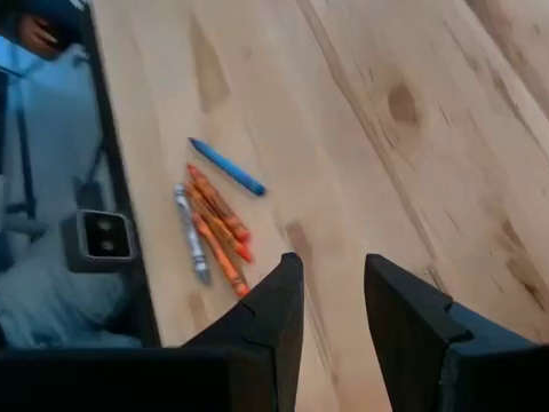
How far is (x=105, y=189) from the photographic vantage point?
370mm

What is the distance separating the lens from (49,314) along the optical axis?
65.4cm

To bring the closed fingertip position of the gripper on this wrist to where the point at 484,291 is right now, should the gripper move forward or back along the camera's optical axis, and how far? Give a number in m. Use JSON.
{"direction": "forward", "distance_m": 0.091}

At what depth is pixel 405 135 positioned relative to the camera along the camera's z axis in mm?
237

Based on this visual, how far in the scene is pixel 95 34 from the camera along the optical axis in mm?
438

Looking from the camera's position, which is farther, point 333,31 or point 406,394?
point 333,31

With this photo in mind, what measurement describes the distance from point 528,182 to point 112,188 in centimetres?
34.8

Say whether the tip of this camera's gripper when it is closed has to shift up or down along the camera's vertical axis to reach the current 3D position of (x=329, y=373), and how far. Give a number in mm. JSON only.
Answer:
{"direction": "down", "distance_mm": 89}

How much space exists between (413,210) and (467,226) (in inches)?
1.28

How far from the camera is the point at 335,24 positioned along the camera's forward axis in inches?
10.97

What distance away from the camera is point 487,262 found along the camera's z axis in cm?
20.1

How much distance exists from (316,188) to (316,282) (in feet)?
0.215

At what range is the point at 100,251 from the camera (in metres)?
0.306

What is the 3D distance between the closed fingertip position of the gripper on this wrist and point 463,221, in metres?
0.138

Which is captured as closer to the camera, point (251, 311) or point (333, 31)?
point (251, 311)

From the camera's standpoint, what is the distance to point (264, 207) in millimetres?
282

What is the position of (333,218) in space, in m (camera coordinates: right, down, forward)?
(0.041, 0.008, 0.253)

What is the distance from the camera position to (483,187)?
20.8 centimetres

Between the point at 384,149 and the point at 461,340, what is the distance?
0.199 meters

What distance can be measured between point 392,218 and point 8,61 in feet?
9.378

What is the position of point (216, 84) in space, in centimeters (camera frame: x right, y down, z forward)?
(-5.0, -10.7, 32.9)

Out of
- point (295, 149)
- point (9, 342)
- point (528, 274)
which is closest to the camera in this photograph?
point (528, 274)

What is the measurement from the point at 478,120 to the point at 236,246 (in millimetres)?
185

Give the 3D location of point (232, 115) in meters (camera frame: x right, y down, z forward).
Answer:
(-0.034, -0.076, 0.314)

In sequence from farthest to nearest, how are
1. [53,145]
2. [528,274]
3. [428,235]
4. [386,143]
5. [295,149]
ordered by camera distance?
[53,145] > [295,149] > [386,143] > [428,235] > [528,274]

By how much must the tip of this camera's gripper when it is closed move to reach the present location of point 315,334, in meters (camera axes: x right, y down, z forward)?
(0.008, 0.067, 0.137)
